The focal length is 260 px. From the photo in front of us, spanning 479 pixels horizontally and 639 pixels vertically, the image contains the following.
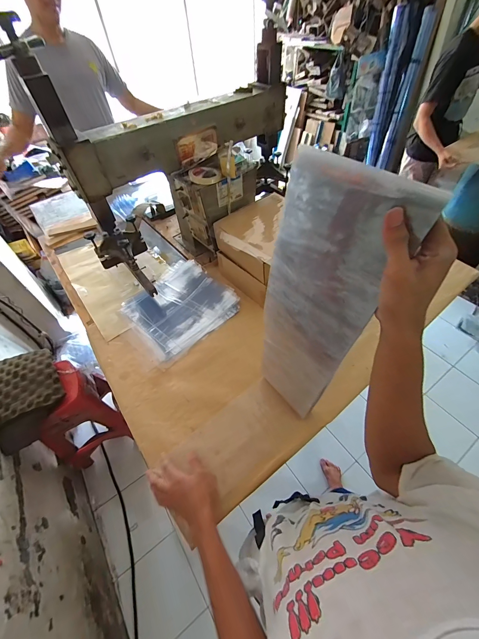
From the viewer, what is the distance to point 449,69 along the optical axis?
1.338 m

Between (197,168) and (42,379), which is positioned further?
(42,379)

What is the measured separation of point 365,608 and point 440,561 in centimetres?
6.8

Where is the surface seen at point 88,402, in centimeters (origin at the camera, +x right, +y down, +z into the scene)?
(-64.4, 35.3, 112.2)

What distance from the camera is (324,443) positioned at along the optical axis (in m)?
1.368

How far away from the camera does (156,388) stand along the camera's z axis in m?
0.694

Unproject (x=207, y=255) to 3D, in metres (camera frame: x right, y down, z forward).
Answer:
(-0.125, -0.249, 1.025)

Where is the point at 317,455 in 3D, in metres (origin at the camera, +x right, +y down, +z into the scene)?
(0.400, 0.695, 1.341)

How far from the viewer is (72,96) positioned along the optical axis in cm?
128.5

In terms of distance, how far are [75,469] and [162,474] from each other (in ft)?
3.594

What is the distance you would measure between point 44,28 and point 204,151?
1.103 m

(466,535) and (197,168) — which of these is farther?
(197,168)

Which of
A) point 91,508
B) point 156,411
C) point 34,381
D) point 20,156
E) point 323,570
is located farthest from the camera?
point 20,156

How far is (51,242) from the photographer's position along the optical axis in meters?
1.156

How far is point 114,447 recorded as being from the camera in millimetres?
1417

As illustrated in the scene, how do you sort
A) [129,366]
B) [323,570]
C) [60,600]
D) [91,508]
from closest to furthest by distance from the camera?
[323,570] < [129,366] < [60,600] < [91,508]

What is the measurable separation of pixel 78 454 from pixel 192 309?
0.991 m

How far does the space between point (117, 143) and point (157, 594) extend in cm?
165.1

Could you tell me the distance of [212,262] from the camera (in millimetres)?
993

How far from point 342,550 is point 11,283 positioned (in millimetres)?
1806

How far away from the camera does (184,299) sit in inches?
35.25

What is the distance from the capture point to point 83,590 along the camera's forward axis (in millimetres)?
935
